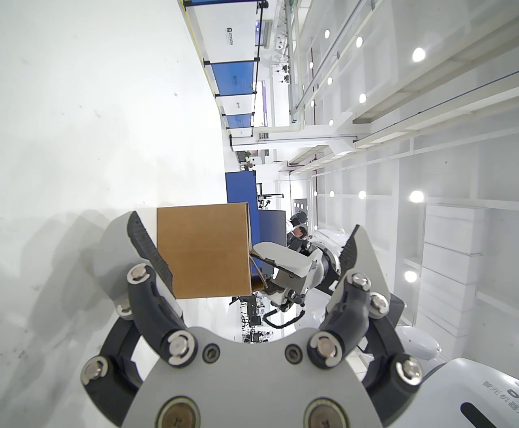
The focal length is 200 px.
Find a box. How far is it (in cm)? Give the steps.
Pixel: (204, 242)
Edge pixels: (202, 205), (207, 297)
Span in pixels = √((207 - 202)² + (297 - 205)²) = 92 px
Physical span ≈ 8.1 cm
Distance = focal length · physical span / span in pixels = 200 · 8.1 / 92 = 17.6 cm
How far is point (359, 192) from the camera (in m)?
6.029
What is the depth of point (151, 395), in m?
0.048
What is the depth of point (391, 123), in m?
4.701
